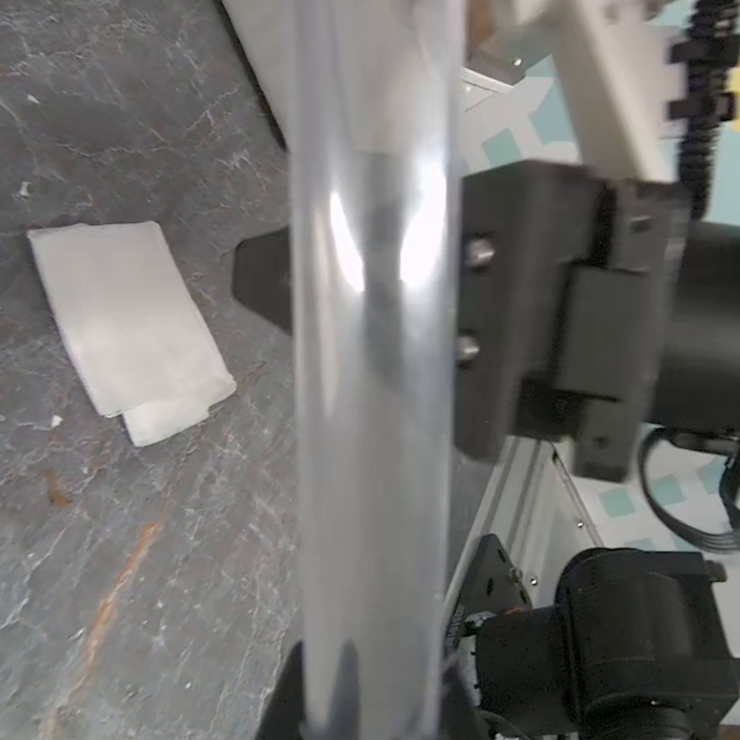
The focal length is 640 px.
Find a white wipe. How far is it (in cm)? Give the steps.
Location: (155, 376)
Endpoints: (82, 225), (181, 429)
Apparent size = sqrt((181 - 82)^2 + (429 - 225)^2) = 227 px
Physical size ≈ 9.4 cm
Depth = focal length * physical size / apparent size = 640 * 9.4 / 227 = 26.5 cm
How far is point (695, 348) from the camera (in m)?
0.156
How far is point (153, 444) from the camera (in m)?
0.272
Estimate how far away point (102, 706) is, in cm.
21.6
